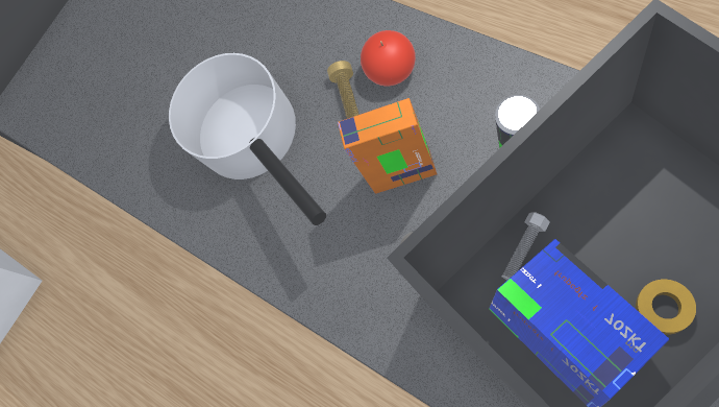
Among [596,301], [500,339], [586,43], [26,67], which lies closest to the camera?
[596,301]

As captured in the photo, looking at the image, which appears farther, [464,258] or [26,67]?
[26,67]

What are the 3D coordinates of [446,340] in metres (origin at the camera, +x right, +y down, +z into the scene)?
(0.113, 0.179, 0.886)

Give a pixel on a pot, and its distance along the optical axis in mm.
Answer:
(236, 116), 1067 mm

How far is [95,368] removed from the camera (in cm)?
176.5

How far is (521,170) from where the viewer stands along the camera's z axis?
30.81 inches

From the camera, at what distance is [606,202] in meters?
0.887

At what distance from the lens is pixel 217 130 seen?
106.8 centimetres

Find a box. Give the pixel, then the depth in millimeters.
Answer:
(388, 146), 836 millimeters

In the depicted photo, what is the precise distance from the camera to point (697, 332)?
816mm

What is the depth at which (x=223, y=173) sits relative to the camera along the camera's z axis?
101.9 cm

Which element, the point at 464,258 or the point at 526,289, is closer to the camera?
the point at 526,289

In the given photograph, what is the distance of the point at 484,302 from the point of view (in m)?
0.886

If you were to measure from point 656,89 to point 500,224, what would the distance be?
0.834 ft

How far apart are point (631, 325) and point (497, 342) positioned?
166mm

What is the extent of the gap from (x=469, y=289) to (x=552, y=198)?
0.165 metres

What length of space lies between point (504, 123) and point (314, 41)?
1.311ft

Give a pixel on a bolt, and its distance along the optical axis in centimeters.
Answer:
[526,241], 87.8 centimeters

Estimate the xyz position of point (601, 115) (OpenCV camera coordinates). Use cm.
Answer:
(30.7, -11.2, 85.9)

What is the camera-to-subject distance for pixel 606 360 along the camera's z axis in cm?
75.4
